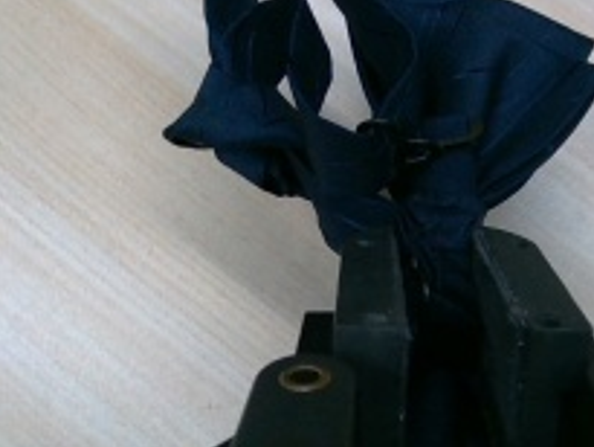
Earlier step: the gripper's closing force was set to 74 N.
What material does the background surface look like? Wood
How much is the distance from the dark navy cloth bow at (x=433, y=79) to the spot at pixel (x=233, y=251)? around 68 mm
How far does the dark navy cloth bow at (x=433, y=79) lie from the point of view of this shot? around 118 mm
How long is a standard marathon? A standard marathon is about 42.2 kilometres long.
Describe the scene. A dark gripper holds a folded navy cloth item between its two jaws. The cloth has loops and a small dark metal fastener. Behind it is a pale surface with a wood-like grain.
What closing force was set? The closing force was set to 74 N.
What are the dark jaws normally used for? Gripping and holding objects
